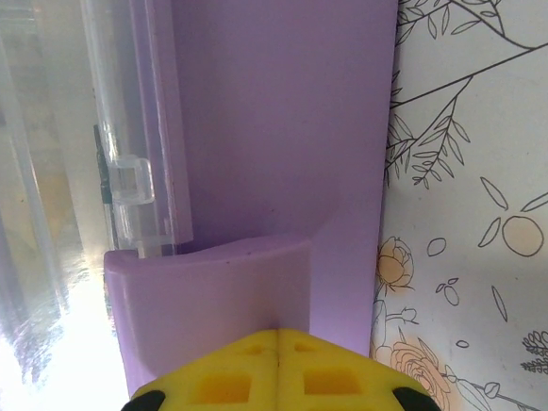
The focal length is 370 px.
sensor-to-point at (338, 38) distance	100 mm.
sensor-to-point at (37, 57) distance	83 mm.
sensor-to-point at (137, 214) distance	86 mm.
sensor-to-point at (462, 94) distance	89 mm.
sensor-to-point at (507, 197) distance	83 mm.
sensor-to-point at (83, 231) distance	98 mm.
